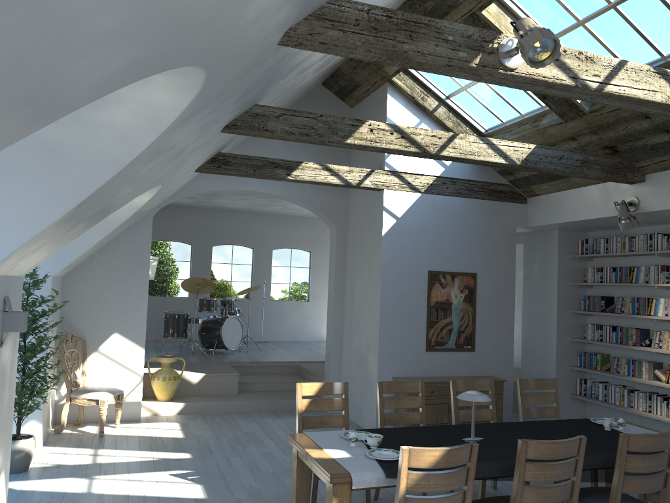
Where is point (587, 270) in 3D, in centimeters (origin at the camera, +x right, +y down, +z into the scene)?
(358, 26, 824)

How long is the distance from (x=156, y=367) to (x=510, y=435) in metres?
6.10

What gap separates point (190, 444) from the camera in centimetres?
650

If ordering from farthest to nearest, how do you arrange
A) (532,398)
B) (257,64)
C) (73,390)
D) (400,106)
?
(400,106), (73,390), (532,398), (257,64)

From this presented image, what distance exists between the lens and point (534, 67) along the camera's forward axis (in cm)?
315

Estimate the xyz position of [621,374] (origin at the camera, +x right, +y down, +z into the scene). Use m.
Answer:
(3.73, 1.61, 7.55)

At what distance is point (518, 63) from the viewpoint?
3359 millimetres

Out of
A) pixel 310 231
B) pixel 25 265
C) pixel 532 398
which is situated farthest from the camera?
pixel 310 231

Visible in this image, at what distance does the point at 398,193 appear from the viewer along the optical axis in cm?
747

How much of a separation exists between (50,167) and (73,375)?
4916 millimetres

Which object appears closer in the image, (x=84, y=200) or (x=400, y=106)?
(x=84, y=200)

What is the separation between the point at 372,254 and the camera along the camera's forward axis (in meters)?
7.63

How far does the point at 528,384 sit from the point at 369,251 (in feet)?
9.25

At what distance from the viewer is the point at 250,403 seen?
27.0 feet

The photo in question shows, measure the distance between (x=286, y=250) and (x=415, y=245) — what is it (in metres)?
6.54

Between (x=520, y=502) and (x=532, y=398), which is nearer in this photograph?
(x=520, y=502)

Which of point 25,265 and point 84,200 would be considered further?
point 25,265

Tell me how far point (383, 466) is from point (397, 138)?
295 cm

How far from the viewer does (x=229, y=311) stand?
1111 centimetres

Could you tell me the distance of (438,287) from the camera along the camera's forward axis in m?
7.60

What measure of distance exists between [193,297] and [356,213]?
5.93 m

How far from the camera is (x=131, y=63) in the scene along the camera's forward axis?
1.69 m

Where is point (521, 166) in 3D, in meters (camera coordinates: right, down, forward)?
(1.86, -0.85, 5.77)
